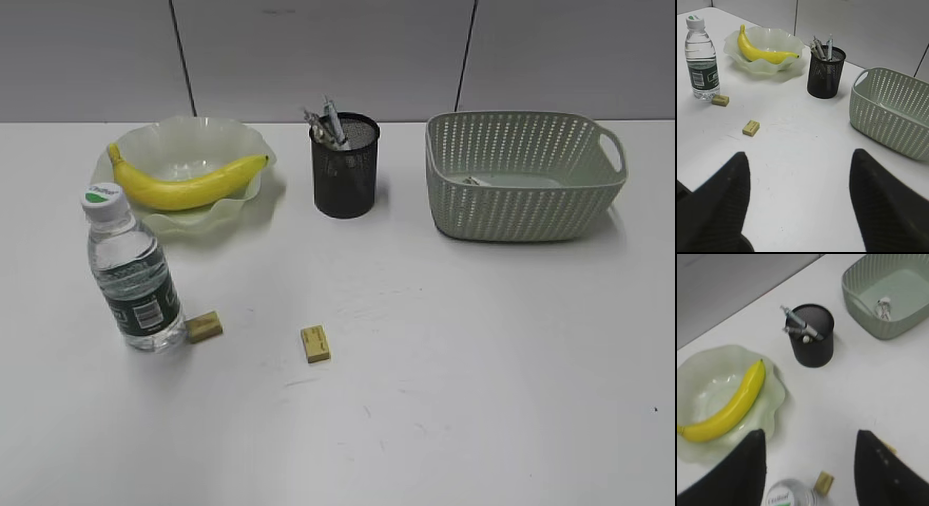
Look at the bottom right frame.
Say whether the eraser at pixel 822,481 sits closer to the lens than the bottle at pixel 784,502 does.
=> no
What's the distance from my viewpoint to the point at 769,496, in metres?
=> Close to 0.319 metres.
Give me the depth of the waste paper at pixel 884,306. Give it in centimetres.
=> It's about 56.6 centimetres away.
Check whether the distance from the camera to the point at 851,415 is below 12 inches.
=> no
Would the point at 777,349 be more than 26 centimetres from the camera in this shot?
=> yes
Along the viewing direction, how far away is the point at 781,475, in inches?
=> It's about 19.2 inches away.
